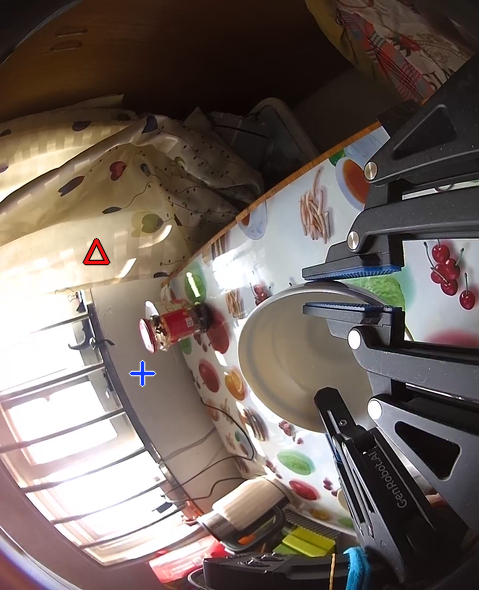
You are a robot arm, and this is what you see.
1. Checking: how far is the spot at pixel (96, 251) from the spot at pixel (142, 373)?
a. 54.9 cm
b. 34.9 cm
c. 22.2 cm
b.
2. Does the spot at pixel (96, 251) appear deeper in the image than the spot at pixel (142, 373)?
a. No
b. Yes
a.
